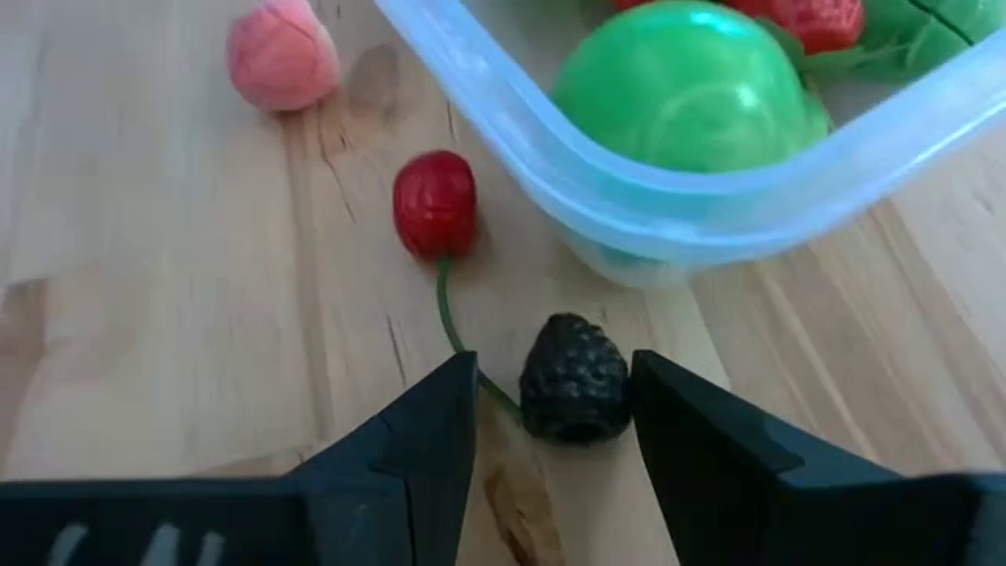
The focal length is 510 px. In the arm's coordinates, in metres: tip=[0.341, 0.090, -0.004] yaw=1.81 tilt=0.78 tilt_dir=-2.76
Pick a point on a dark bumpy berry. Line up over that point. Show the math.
Dark bumpy berry: pixel (574, 378)
Going straight down, the gripper lands at: (557, 371)
Error right in the image ≈ 0.004 m
Error up in the image ≈ -0.003 m
Image right, in the arm's axes = (cos(yaw), sin(yaw)) = (cos(1.81), sin(1.81)) = (-0.237, 0.972)
Image up, in the arm's axes = (-sin(yaw), cos(yaw)) = (-0.972, -0.237)
Move = error right · image right + error up · image up = 0.004 · (-0.237, 0.972) + (-0.003) · (-0.972, -0.237) = (0.002, 0.005) m
Goal = tip + move = (0.341, 0.090) + (0.002, 0.005) = (0.343, 0.095) m
Distance to move = √(0.002² + 0.005²) = 0.005 m
Lined up to begin with (within 0.02 m)? 0.005 < 0.02, so yes
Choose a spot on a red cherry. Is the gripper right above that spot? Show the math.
Red cherry: pixel (436, 205)
Going straight down, the gripper lands at: (557, 371)
Error right in the image ≈ -0.025 m
Error up in the image ≈ 0.036 m
Image right, in the arm's axes = (cos(yaw), sin(yaw)) = (cos(1.81), sin(1.81)) = (-0.237, 0.972)
Image up, in the arm's axes = (-sin(yaw), cos(yaw)) = (-0.972, -0.237)
Move = error right · image right + error up · image up = -0.025 · (-0.237, 0.972) + 0.036 · (-0.972, -0.237) = (-0.029, -0.033) m
Goal = tip + move = (0.341, 0.090) + (-0.029, -0.033) = (0.312, 0.057) m
Distance to move = √((-0.029)² + (-0.033)²) = 0.044 m
Lined up (within 0.02 m)? 0.044 ≥ 0.02, so no
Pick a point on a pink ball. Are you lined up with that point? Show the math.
Pink ball: pixel (283, 57)
Going straight down, the gripper lands at: (557, 371)
Error right in the image ≈ -0.068 m
Error up in the image ≈ 0.081 m
Image right, in the arm's axes = (cos(yaw), sin(yaw)) = (cos(1.81), sin(1.81)) = (-0.237, 0.972)
Image up, in the arm's axes = (-sin(yaw), cos(yaw)) = (-0.972, -0.237)
Move = error right · image right + error up · image up = -0.068 · (-0.237, 0.972) + 0.081 · (-0.972, -0.237) = (-0.063, -0.085) m
Goal = tip + move = (0.341, 0.090) + (-0.063, -0.085) = (0.278, 0.005) m
Distance to move = √((-0.063)² + (-0.085)²) = 0.106 m
Lined up (within 0.02 m)? 0.106 ≥ 0.02, so no
